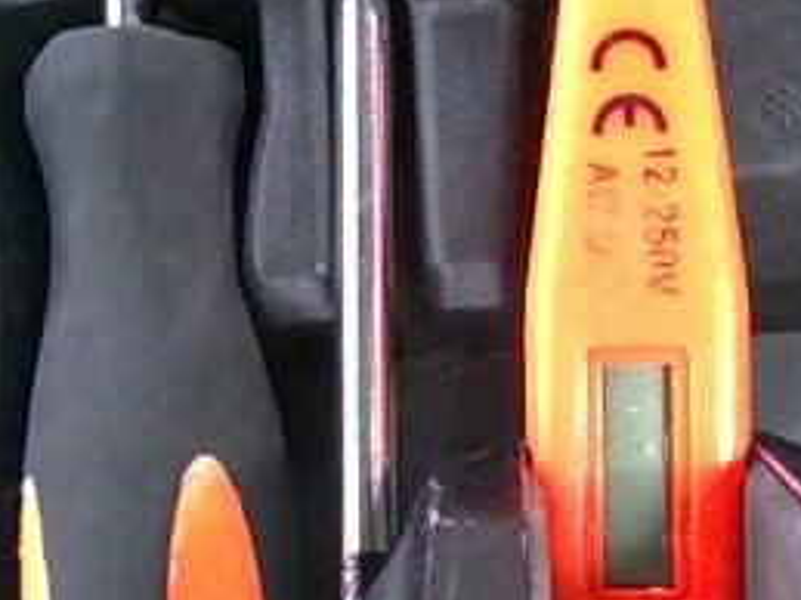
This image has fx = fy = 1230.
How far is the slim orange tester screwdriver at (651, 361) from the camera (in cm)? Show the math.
Real size ≈ 1.7 cm
Edge pixels: (526, 362), (749, 361)
Size in the image = √((749 − 526)² + (362 − 361)²) = 223 px
Depth = focal length × real size / size in the image = 1230 × 1.7 / 223 = 9.4 cm
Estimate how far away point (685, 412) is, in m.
0.091
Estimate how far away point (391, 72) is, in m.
0.107
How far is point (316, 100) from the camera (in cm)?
10.7
